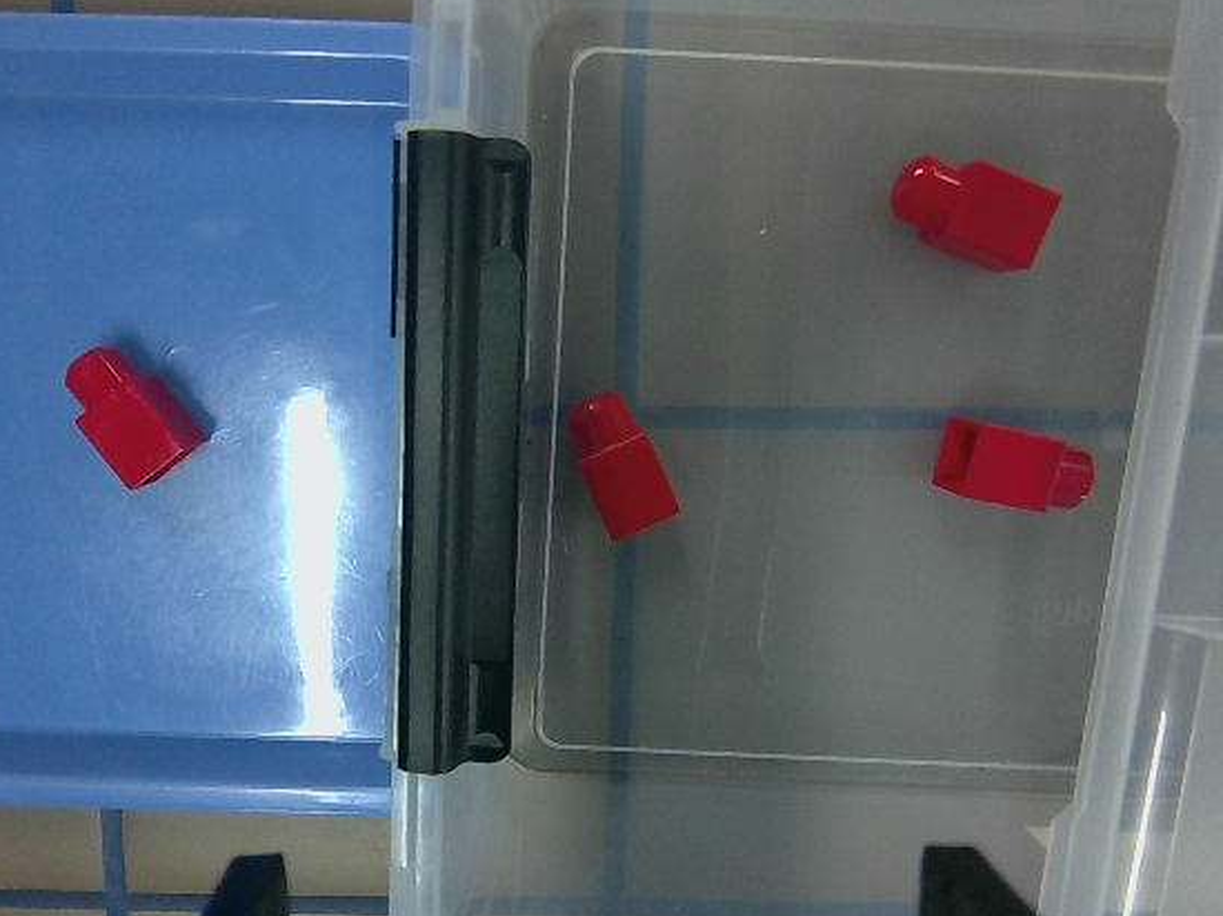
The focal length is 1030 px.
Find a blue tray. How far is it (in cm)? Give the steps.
Location: (63, 185)
Endpoints: (101, 803), (121, 19)
Size in the image = sqrt((121 - 101)**2 + (803 - 19)**2) = 784 px
Actual size ~ 33.0 cm
Distance = focal length * actual size / size in the image = 1030 * 33.0 / 784 = 43.4 cm
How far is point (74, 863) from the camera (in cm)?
49.2
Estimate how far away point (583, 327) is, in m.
0.446
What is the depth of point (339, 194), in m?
0.438
